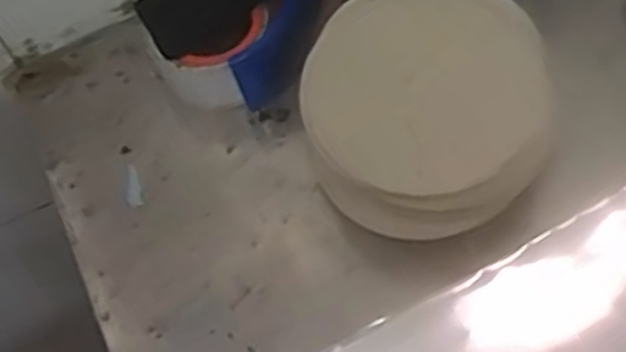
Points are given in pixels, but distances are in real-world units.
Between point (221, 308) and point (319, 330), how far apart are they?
65 mm

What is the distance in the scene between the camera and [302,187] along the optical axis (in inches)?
23.23

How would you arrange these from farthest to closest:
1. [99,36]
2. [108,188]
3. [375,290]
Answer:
[99,36] → [108,188] → [375,290]

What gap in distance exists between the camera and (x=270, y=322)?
1.789 feet

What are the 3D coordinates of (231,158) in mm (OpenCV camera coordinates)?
(-56, -13, 613)

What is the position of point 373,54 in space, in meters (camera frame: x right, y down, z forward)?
(0.038, -0.077, 0.542)

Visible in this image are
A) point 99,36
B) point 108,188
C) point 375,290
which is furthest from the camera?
point 99,36

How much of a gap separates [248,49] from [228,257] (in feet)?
0.456

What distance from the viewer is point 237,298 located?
1.825 ft

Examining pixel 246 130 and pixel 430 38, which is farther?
pixel 246 130

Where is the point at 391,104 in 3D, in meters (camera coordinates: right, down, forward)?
(0.049, -0.044, 0.525)

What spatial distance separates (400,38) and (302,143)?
0.111 meters

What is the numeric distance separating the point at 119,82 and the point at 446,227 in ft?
0.893

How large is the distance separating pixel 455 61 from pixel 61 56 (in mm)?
315

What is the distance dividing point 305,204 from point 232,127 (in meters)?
0.084

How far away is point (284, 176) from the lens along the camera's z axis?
59.9cm

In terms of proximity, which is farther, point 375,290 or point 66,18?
point 66,18

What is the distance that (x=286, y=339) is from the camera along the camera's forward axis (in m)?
0.536

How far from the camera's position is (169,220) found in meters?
0.597

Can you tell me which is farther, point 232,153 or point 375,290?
point 232,153

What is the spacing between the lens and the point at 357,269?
21.75 inches

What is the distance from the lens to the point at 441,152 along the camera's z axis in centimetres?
51.0

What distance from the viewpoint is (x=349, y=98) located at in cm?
53.1
